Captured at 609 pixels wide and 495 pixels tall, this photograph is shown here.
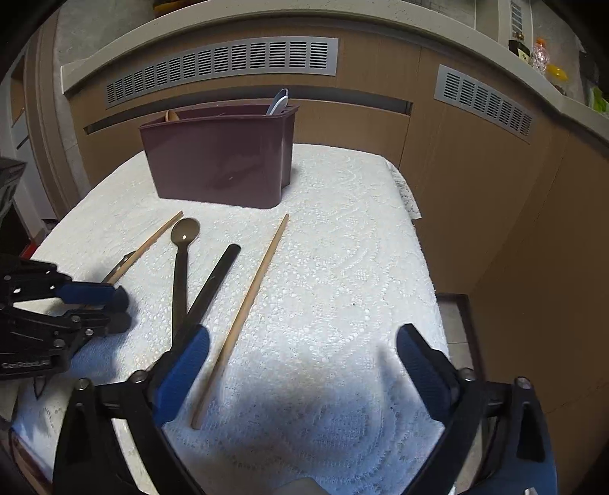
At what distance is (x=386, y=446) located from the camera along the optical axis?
96 millimetres

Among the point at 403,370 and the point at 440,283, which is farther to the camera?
the point at 440,283

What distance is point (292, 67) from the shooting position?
12.71 inches

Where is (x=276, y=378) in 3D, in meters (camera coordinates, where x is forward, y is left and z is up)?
(0.128, 0.016, -0.073)

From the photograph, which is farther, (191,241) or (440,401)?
(191,241)

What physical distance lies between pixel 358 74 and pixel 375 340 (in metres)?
0.427

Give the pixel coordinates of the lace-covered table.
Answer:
(342, 236)

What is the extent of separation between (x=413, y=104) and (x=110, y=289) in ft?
1.720

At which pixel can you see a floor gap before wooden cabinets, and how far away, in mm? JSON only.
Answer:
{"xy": [454, 324], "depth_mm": 713}

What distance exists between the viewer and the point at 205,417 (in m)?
0.105

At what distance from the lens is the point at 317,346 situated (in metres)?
0.145

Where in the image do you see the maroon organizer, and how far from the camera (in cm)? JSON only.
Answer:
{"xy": [216, 160], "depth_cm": 21.7}

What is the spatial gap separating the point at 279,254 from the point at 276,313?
0.197ft

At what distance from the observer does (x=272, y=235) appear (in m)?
0.222

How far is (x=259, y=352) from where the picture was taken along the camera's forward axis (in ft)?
0.460

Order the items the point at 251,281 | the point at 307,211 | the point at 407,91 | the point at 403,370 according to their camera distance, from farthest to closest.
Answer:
the point at 407,91
the point at 307,211
the point at 251,281
the point at 403,370

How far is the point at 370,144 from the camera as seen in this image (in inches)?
16.37

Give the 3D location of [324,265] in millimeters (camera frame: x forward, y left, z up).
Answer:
(197, -18, -6)

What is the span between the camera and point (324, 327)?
0.156 metres

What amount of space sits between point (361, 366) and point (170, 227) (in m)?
0.227
